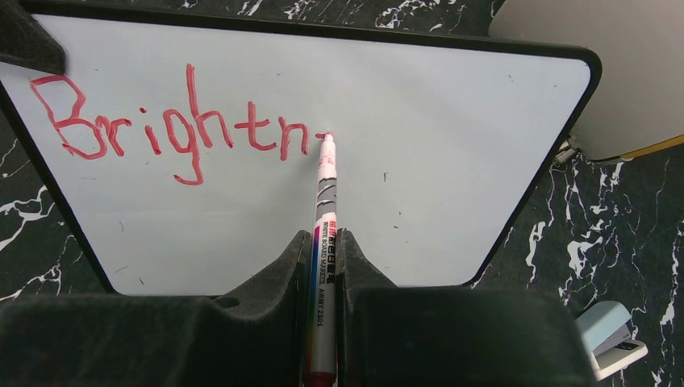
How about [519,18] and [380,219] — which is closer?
[380,219]

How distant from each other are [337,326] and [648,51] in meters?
0.284

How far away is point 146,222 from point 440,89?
0.191 m

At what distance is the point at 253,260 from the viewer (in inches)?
9.91

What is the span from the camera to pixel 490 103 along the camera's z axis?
0.191 m

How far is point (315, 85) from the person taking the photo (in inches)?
6.79

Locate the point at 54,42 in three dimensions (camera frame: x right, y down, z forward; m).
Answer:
(-0.120, -0.065, 0.145)

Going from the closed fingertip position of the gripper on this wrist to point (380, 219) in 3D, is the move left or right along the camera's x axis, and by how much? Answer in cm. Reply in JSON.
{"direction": "right", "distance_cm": 3.4}

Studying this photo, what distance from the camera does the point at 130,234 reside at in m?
0.222

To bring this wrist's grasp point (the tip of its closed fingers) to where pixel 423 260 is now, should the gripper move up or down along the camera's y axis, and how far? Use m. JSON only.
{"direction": "down", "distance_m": 0.032}

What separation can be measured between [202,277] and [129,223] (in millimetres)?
67

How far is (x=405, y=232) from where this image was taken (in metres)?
0.253

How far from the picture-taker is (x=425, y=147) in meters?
0.206

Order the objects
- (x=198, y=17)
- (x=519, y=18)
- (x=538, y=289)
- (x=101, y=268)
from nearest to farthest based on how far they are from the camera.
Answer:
(x=198, y=17) → (x=101, y=268) → (x=519, y=18) → (x=538, y=289)

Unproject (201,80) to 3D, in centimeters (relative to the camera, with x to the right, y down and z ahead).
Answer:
(-6.7, -5.5, 16.4)

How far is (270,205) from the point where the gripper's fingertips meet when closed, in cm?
8.1

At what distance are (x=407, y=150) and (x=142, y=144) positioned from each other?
0.145 m

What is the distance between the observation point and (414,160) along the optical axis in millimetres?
210

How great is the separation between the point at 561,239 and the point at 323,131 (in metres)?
0.321

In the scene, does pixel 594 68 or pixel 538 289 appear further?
pixel 538 289

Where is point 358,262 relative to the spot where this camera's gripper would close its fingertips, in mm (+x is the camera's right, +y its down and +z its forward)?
(13, 2, -44)

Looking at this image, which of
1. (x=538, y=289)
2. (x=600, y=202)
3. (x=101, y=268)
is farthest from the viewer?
(x=600, y=202)

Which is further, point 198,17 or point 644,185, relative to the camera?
point 644,185

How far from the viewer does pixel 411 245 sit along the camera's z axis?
0.264 metres

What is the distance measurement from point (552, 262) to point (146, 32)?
0.403 m

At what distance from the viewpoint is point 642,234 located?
1.307ft

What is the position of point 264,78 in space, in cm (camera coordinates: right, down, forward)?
(-3.7, -5.7, 16.7)
